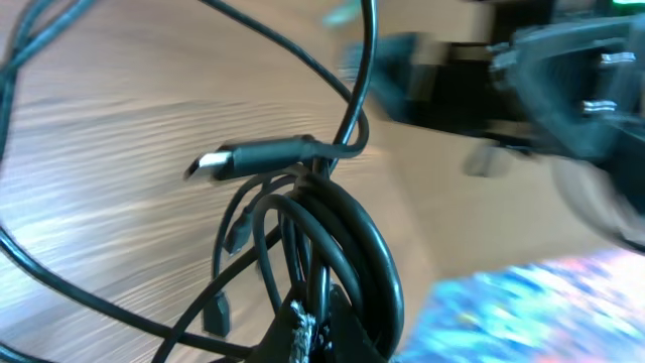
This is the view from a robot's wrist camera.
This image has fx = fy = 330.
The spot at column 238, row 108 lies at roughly 21 in from the camera.
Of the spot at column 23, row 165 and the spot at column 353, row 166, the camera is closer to the spot at column 23, row 165.
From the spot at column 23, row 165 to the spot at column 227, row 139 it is 9 in.
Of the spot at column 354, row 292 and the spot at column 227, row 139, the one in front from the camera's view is the spot at column 354, row 292.
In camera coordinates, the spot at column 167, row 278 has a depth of 14 in.
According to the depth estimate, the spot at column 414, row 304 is 30 in from the camera.
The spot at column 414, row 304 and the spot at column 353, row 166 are 14 in apart.
